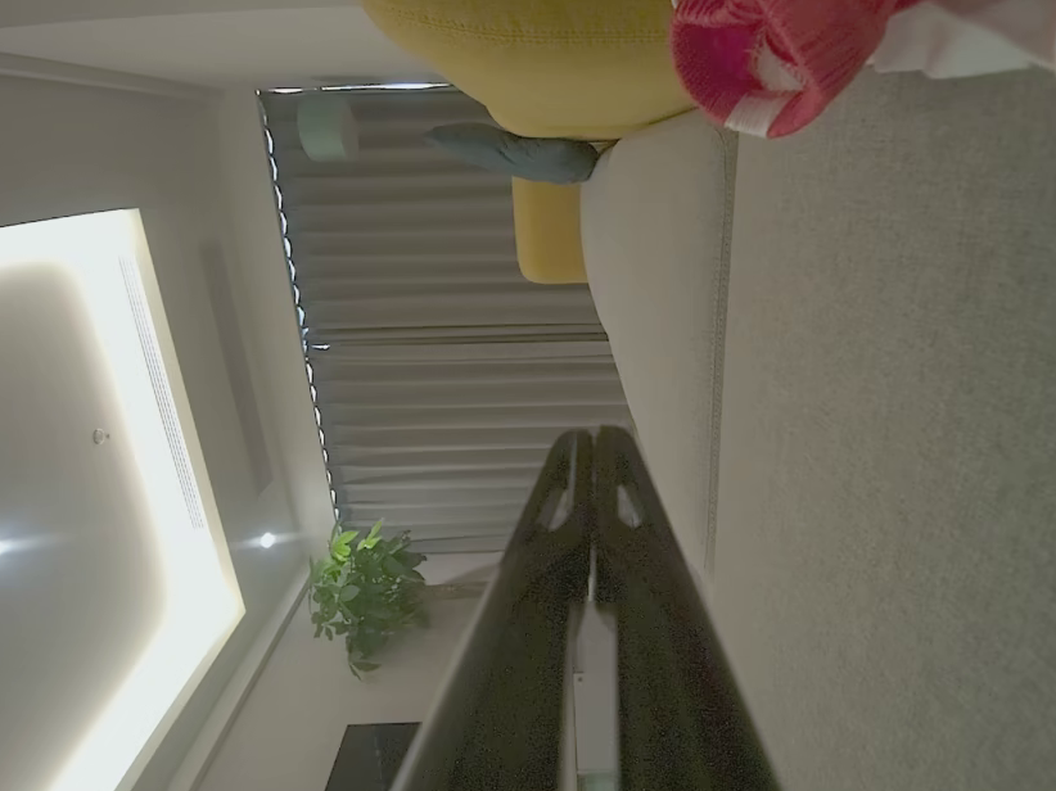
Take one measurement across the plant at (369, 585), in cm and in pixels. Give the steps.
Actual span ≈ 67.6 cm
Edges: (316, 633), (410, 549)
Span in the image = √((410 − 316)² + (633 − 549)²) = 126 px
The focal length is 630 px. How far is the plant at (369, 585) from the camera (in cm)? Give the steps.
Depth = focal length × actual span ÷ span in the image = 630 × 67.6 ÷ 126 = 338.0 cm
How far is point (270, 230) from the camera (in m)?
3.707
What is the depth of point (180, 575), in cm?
302.3
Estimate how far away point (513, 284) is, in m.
3.877
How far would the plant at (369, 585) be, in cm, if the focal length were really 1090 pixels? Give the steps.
Depth = focal length × actual span ÷ span in the image = 1090 × 67.6 ÷ 126 = 584.8 cm
